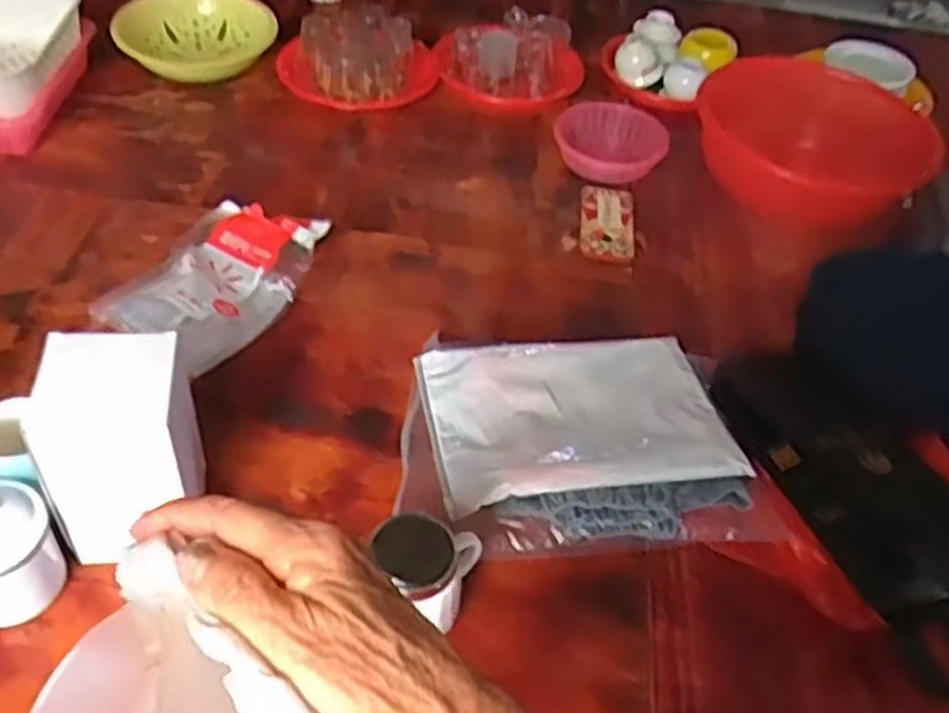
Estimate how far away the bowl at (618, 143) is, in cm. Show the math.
Edge pixels: (555, 140), (670, 140)
Actual span ~ 17.1 cm
Span in pixels = 670 - 555 = 115 px
Focal length ~ 890 px
Distance = focal length * actual span / span in pixels = 890 * 17.1 / 115 = 132.3 cm
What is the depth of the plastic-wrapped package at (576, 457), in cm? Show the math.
Edge pixels: (402, 483), (753, 470)
Actual span ~ 36.7 cm
Span in pixels = sqrt((753 - 402)**2 + (483 - 470)**2) = 351 px
Distance = focal length * actual span / span in pixels = 890 * 36.7 / 351 = 93.1 cm
